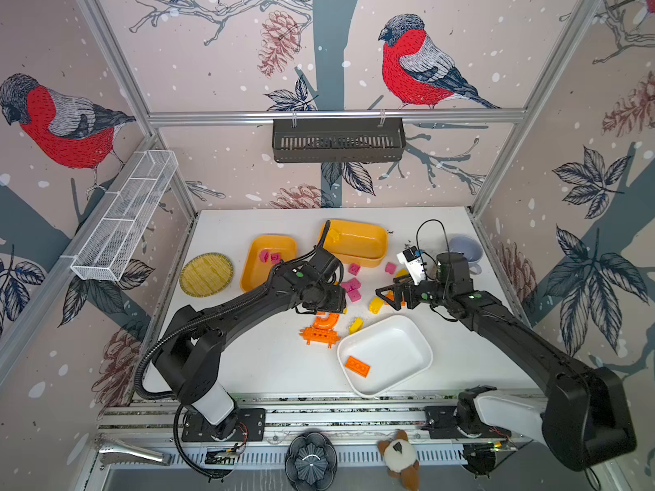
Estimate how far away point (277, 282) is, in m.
0.587
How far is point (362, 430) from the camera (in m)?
0.740
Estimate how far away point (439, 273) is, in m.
0.693
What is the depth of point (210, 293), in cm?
97.5
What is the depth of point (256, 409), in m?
0.763
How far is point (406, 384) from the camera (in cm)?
77.2
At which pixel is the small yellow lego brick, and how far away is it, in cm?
(356, 325), 90.1 cm
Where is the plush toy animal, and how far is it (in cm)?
(399, 453), 67.7 cm
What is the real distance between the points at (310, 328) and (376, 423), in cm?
29.9
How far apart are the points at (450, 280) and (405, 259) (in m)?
0.129
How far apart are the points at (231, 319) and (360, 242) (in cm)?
73.3
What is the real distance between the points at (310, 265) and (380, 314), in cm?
39.5
